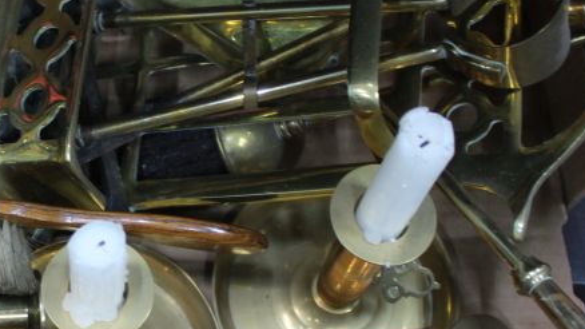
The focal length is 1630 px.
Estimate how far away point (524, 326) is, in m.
0.75
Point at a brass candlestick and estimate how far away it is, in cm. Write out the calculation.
Position in the image: (330, 274)
Opposite edges: (215, 290), (448, 258)
Size in the image = √((448 − 215)² + (290 − 258)²) = 235 px
True size ≈ 10.6 cm
Depth = focal length × true size ÷ size in the image = 1630 × 10.6 ÷ 235 = 73.5 cm
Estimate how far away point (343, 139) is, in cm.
79.2
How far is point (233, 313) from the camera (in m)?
0.74
